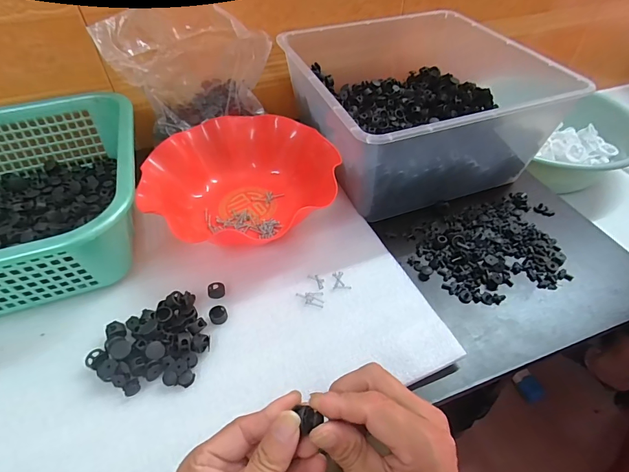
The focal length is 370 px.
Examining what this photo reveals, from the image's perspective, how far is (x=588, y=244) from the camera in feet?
1.464

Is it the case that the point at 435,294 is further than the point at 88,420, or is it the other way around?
the point at 435,294

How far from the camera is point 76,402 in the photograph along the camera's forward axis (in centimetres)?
31.9

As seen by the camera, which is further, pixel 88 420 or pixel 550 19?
pixel 550 19

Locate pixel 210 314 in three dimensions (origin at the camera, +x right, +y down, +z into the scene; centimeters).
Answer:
(-10.2, 7.7, 37.0)

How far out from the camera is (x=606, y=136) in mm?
677

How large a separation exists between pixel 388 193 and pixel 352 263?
95 mm

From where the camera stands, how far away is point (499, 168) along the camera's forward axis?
1.566 ft

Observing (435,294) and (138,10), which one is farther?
(138,10)

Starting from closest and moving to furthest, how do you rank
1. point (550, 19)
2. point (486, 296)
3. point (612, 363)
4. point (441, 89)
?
point (486, 296)
point (441, 89)
point (550, 19)
point (612, 363)

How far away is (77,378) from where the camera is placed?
332mm

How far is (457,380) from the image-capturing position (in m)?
0.339

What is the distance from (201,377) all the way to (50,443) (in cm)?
12.1

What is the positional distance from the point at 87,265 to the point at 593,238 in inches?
22.45

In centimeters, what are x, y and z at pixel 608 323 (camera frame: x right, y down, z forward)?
(29.8, 8.8, 37.4)

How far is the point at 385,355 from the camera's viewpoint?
34.3 centimetres

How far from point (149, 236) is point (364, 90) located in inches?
15.57

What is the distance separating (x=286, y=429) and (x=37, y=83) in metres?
0.525

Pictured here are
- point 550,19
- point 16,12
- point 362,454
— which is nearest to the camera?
point 362,454

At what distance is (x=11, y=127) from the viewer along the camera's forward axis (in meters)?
0.500

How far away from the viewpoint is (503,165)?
47.7 centimetres

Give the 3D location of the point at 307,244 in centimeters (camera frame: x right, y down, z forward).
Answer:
(-0.8, 1.0, 43.8)

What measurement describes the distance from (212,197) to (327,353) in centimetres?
25.9
